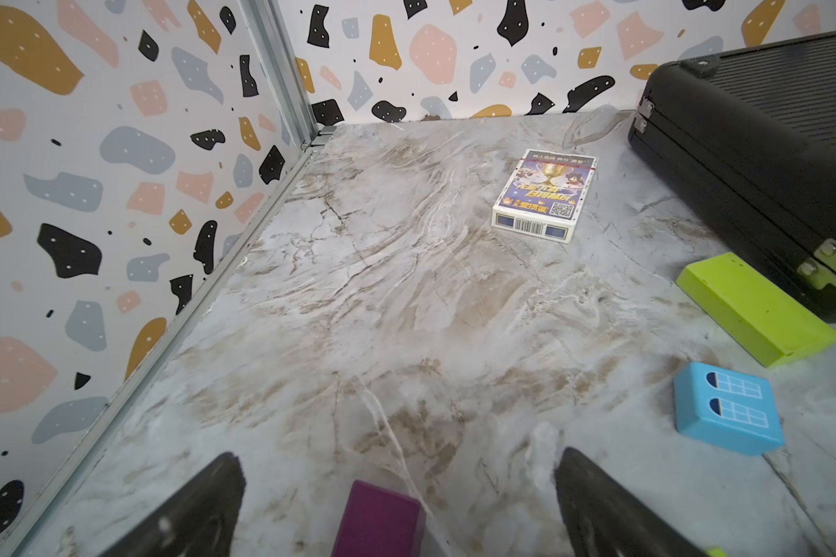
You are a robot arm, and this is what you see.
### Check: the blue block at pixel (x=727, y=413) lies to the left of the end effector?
No

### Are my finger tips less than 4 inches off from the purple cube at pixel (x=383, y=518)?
Yes

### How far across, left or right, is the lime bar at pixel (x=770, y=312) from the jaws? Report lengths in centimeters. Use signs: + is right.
+19.5

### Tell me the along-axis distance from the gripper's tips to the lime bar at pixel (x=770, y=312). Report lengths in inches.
3.1

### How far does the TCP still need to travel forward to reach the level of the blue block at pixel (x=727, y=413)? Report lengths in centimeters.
3.6

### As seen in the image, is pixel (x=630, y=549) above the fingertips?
No

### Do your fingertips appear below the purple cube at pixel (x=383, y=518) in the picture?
No

